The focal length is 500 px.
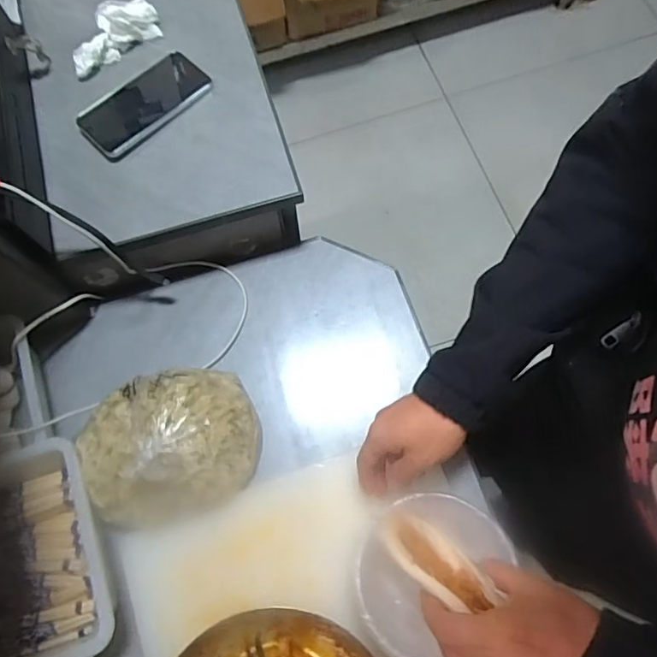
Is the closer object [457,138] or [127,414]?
[127,414]

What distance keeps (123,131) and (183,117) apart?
72 millimetres

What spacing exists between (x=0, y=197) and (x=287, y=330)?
329mm

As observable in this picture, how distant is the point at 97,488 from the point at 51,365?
0.196 m

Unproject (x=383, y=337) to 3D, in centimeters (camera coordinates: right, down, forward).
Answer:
(6.9, 1.2, 63.6)

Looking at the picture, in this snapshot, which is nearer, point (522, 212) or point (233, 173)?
point (233, 173)

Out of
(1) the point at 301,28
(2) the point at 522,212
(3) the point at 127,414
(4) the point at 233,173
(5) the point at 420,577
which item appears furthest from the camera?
(2) the point at 522,212

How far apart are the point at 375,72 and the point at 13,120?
4.467ft

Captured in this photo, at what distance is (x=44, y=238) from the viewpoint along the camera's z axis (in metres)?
0.513

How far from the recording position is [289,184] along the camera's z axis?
1.847 feet

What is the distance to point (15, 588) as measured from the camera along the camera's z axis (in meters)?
0.494

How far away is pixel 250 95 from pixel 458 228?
112.8 centimetres

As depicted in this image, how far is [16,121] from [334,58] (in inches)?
50.90

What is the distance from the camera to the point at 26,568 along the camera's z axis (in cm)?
49.8

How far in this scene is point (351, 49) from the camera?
1.616 meters

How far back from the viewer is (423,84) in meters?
1.661

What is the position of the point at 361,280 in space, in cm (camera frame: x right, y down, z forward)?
(4.2, -6.2, 65.4)

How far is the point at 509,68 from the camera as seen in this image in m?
1.653

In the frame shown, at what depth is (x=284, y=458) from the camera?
57.7cm

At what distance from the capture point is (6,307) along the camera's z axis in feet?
1.743

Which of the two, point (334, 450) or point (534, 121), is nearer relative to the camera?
point (334, 450)

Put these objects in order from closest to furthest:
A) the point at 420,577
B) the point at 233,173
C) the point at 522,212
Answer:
the point at 420,577, the point at 233,173, the point at 522,212

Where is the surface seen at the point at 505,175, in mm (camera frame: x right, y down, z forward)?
(569, -492, 1658)
